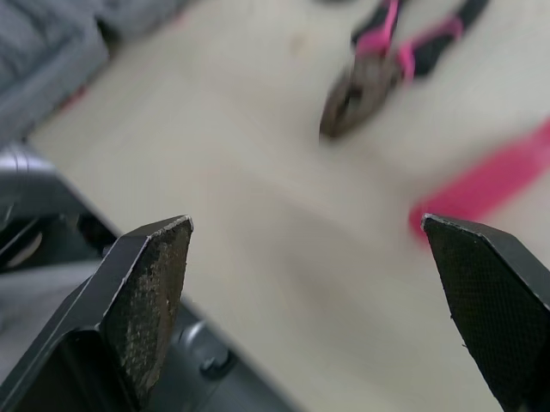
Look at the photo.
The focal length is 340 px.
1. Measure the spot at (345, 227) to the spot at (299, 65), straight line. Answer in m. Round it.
0.10 meters
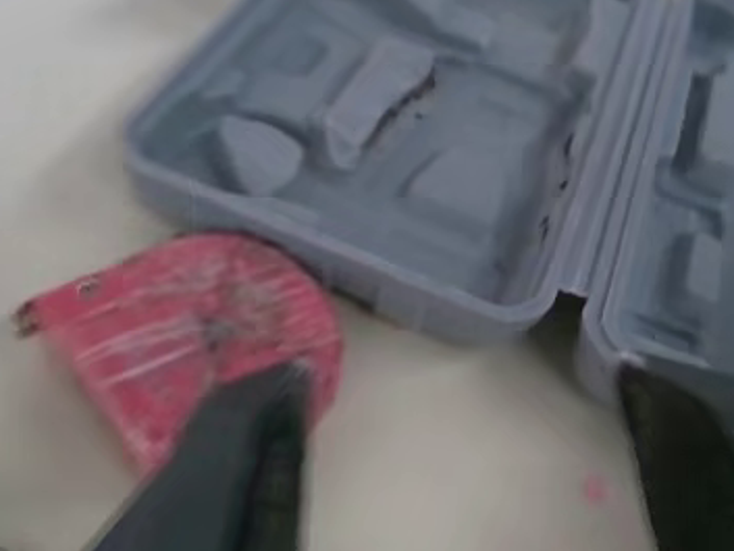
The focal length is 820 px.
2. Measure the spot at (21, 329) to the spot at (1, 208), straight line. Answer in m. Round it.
0.04 meters
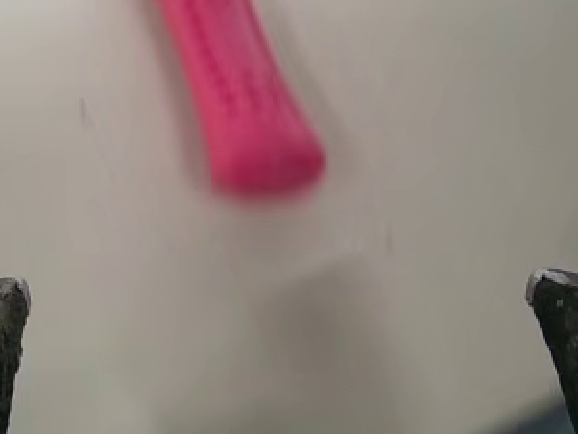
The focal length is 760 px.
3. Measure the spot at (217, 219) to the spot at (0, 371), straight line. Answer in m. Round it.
0.06 meters
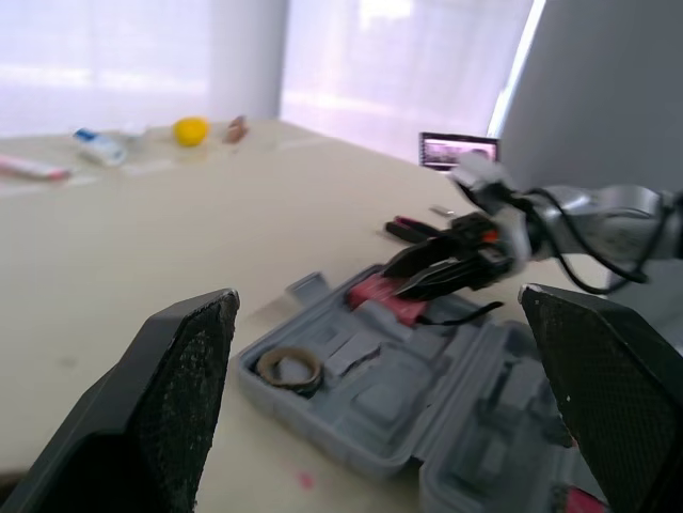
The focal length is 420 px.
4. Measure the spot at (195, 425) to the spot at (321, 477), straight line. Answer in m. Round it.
0.17 meters
